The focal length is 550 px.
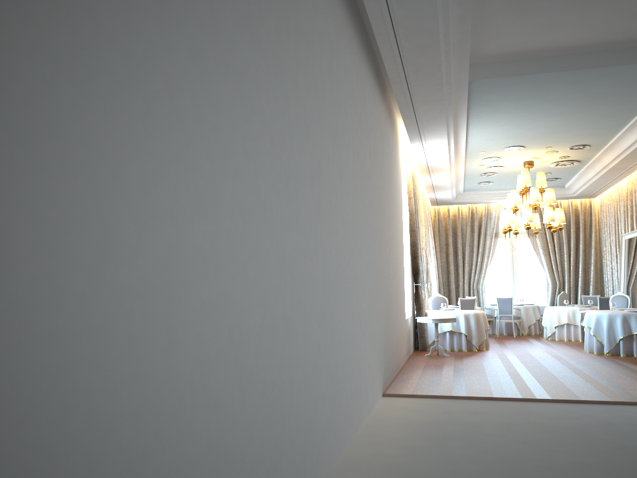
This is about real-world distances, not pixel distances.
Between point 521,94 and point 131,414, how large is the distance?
27.1 ft

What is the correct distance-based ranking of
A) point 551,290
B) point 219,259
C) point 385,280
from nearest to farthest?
point 219,259 → point 385,280 → point 551,290

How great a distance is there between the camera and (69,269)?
1.46 m

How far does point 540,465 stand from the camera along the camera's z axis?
167 inches

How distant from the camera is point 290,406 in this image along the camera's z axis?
3286mm

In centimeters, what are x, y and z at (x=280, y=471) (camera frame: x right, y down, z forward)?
(-21, 130, 308)

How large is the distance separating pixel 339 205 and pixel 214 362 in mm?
2774

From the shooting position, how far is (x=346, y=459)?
4.49 metres

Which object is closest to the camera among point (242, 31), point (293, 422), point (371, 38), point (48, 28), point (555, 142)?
point (48, 28)

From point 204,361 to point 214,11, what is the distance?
1508mm

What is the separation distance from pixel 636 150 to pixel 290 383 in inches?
414

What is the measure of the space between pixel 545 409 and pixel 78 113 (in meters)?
6.16

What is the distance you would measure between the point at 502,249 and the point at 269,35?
890 inches

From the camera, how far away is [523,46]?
743cm

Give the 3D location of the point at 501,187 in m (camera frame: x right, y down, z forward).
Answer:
(5.40, -1.54, 16.33)

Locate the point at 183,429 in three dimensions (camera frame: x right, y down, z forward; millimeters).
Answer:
(-496, 697, 2024)

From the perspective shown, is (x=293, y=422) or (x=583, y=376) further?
(x=583, y=376)

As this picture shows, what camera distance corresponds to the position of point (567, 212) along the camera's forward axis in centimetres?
1736

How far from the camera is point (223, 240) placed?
2435 millimetres

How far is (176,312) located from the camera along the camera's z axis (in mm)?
2010

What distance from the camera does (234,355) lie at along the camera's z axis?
98.5 inches

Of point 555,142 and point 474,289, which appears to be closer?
point 555,142

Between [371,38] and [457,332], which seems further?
[457,332]
